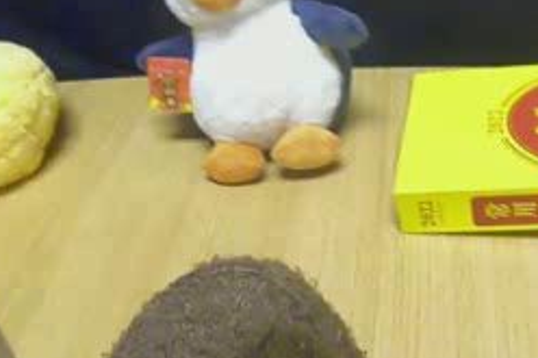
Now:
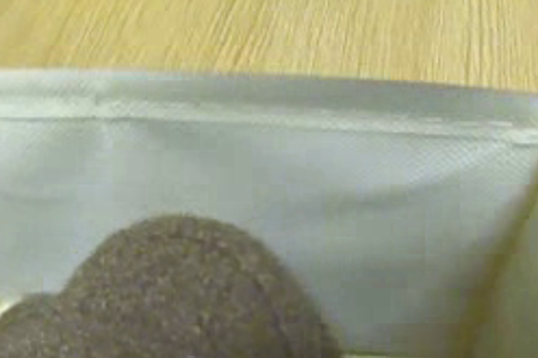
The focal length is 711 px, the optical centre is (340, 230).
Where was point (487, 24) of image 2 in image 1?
[216, 241]
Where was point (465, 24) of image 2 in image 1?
[200, 247]
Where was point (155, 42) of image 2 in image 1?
out of view
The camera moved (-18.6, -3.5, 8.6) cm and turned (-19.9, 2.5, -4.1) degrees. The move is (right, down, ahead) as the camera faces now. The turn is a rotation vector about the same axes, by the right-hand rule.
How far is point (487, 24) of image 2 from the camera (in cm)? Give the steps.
Same point in image 1: (216, 241)
Lens distortion: too large to triangulate
Estimated depth ≈ 38.2 cm
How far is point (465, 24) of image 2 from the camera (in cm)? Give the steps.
Same point in image 1: (200, 247)
Lens distortion: too large to triangulate
Estimated depth ≈ 38.1 cm
